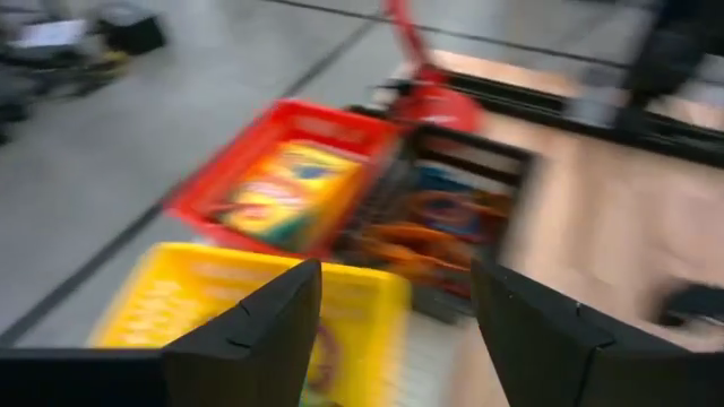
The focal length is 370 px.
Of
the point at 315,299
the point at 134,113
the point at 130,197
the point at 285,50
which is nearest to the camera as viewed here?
the point at 315,299

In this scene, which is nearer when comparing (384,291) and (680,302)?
(384,291)

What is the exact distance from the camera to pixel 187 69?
2499mm

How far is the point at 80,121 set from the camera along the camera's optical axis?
84.12 inches

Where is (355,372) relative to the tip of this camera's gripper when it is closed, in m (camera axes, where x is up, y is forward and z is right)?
(-0.084, 0.118, -0.016)

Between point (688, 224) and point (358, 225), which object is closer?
point (358, 225)

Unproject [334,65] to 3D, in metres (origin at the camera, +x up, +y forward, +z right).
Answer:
(0.950, 2.444, -0.206)

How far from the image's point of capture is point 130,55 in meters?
2.665

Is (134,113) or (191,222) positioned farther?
(134,113)

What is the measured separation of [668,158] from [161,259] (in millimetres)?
681

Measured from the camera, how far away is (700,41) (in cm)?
44.5

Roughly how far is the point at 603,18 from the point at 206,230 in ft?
10.999

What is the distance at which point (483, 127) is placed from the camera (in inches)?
24.29

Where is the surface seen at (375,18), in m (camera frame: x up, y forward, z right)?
(1.503, 2.907, 0.079)

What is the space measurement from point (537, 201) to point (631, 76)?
230mm

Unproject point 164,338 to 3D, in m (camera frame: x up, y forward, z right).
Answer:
(-0.081, 0.223, -0.123)

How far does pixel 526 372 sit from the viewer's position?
7.8 centimetres

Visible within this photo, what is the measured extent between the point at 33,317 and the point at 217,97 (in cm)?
145.1

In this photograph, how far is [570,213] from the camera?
488 mm

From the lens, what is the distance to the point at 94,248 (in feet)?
5.042

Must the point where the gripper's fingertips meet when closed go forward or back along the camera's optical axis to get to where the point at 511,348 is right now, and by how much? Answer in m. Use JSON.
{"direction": "back", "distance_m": 0.026}

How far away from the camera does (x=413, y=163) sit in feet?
1.058

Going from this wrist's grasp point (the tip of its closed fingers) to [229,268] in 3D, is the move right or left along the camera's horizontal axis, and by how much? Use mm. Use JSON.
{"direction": "left", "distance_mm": 95}

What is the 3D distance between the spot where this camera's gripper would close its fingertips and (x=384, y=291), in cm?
10.3

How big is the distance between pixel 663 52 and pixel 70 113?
2.794 m

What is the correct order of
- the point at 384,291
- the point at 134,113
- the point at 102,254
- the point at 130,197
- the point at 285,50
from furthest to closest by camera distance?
the point at 285,50
the point at 134,113
the point at 130,197
the point at 102,254
the point at 384,291

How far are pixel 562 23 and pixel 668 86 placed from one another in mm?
2636
